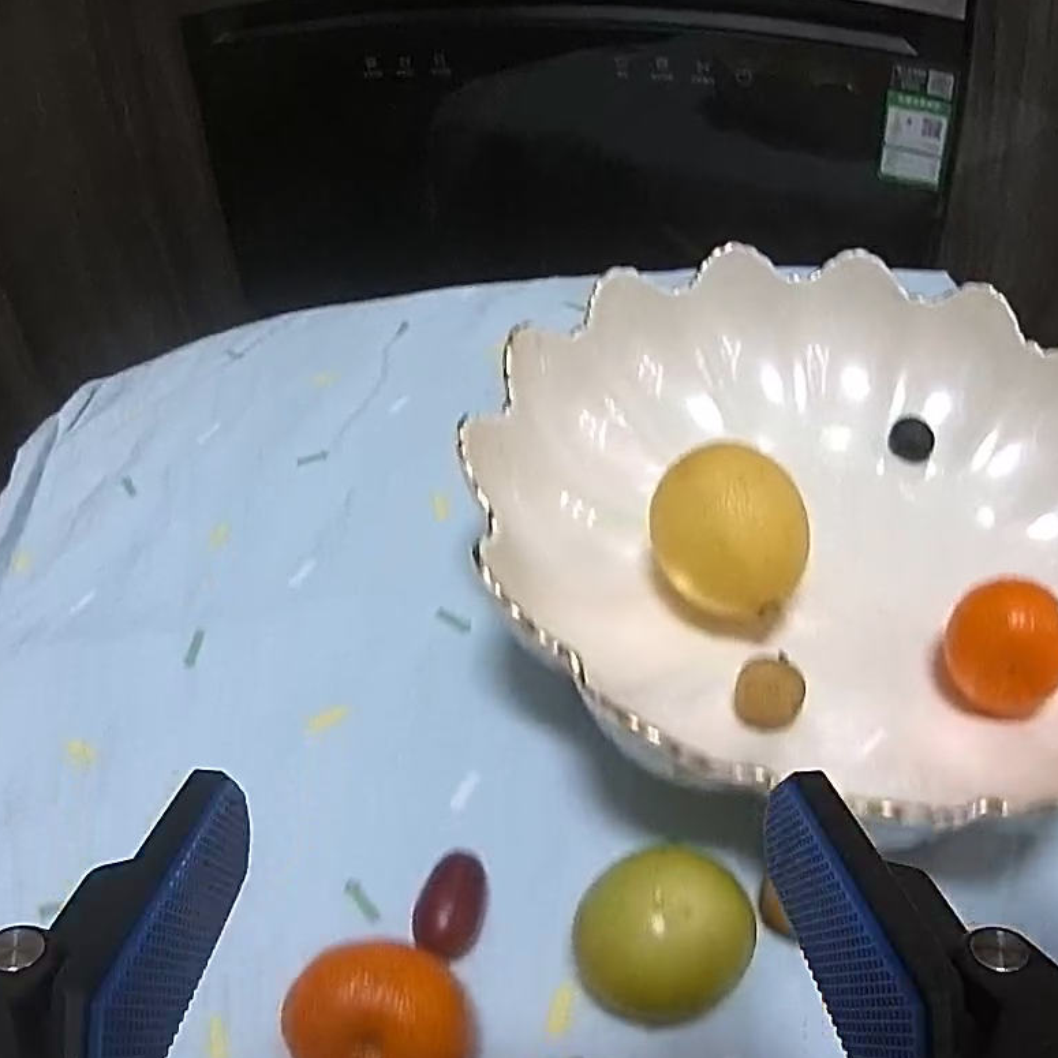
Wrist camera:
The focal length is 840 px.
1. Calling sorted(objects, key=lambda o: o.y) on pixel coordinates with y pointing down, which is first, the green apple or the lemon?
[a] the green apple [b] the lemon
[b] the lemon
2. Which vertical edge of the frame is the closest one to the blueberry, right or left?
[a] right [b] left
[a] right
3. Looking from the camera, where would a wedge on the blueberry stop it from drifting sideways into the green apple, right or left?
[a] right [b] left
[b] left
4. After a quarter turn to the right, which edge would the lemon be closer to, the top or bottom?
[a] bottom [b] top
[a] bottom
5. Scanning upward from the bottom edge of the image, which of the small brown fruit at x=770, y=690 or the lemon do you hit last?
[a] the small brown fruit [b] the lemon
[b] the lemon
